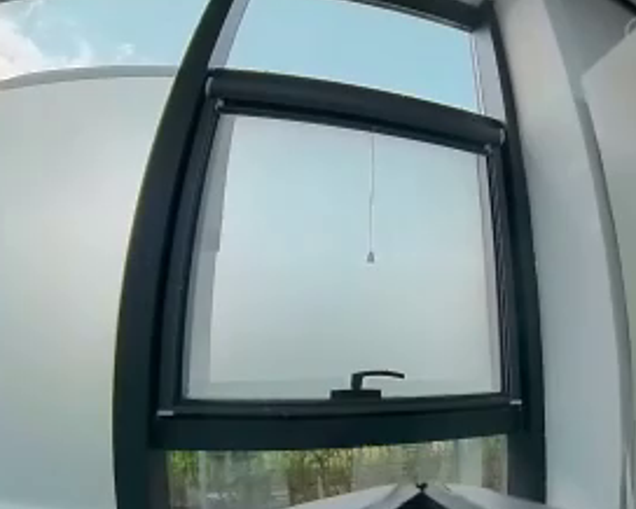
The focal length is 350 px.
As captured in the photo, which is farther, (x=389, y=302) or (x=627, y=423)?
(x=389, y=302)

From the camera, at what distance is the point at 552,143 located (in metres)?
0.796

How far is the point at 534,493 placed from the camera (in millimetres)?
621

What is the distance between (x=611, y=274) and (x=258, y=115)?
924mm

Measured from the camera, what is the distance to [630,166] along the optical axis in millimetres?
527

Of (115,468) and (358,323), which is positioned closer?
(115,468)

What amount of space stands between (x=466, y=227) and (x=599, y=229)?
1.329ft

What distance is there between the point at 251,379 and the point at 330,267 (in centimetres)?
32.8

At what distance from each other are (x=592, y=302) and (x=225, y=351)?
0.823 meters

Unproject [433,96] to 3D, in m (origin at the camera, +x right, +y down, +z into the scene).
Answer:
(0.356, -0.536, 1.113)

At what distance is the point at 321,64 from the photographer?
1113mm

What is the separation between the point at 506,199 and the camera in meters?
0.911

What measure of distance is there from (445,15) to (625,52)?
88.3 cm

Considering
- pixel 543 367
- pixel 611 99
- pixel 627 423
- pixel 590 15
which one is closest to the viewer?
pixel 627 423

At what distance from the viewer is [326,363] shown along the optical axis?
31.80 inches

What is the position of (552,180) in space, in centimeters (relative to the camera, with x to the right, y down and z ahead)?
(58.5, -21.5, 78.2)

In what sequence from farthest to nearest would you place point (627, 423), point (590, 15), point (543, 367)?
point (590, 15) → point (543, 367) → point (627, 423)

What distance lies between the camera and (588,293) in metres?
0.606

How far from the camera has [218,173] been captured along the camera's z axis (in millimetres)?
951

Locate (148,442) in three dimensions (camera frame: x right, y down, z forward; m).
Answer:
(-0.354, 0.351, 0.640)

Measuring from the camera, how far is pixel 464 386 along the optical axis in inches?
31.83

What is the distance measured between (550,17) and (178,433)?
4.775ft

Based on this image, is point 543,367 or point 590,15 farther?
point 590,15
